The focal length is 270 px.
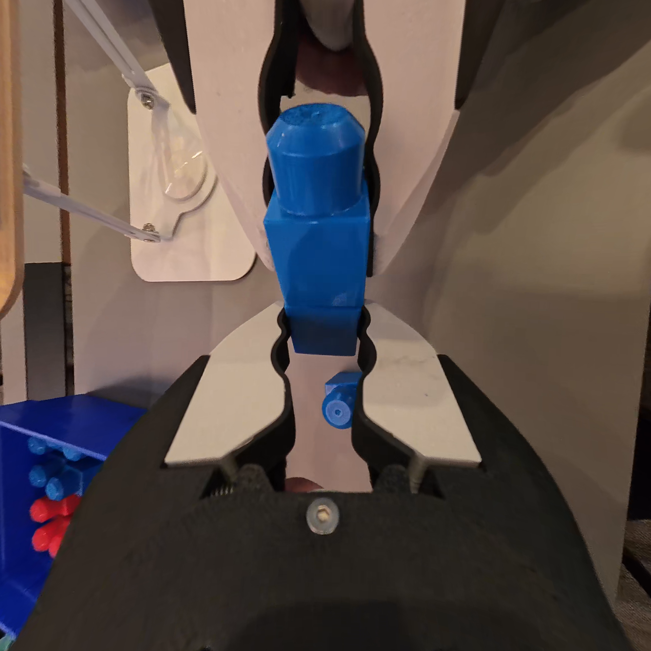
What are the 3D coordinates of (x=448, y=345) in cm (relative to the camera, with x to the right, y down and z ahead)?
(9.7, 1.6, 21.5)

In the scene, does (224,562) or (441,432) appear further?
(441,432)

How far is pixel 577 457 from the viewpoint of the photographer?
190mm

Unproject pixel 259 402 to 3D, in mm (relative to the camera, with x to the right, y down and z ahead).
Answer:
(-18, 21, 75)

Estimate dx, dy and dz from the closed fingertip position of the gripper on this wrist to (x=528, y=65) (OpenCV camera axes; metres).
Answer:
(0.141, -0.170, 0.046)

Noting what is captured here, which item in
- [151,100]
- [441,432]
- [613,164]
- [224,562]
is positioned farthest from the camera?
[151,100]

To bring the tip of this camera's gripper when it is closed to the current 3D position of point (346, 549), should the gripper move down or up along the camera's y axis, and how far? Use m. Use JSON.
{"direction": "down", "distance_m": 0.047}

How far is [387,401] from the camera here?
0.248 ft

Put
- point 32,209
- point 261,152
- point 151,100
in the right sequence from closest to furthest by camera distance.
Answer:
point 261,152, point 151,100, point 32,209

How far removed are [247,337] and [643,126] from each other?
0.271 m

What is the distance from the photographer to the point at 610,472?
0.184 metres

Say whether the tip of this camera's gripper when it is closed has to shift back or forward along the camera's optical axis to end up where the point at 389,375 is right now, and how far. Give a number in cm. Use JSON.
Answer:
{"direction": "back", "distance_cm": 5.9}

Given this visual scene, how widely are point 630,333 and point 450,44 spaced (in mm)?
211

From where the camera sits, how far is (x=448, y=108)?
7.9 cm

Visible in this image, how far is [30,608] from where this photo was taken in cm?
28.3

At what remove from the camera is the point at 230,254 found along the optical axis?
275mm

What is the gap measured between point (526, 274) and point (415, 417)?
0.183 m

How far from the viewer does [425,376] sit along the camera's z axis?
0.273 feet

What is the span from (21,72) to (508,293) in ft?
2.184

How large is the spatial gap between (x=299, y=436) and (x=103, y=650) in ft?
0.776

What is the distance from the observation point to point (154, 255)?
12.17 inches

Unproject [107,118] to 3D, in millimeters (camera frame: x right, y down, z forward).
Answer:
(-259, -247, 326)

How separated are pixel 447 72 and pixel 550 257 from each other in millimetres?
170

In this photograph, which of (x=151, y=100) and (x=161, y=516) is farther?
(x=151, y=100)

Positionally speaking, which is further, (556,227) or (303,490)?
(303,490)

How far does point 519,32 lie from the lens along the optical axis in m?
0.190

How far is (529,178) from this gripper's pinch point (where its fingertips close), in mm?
178
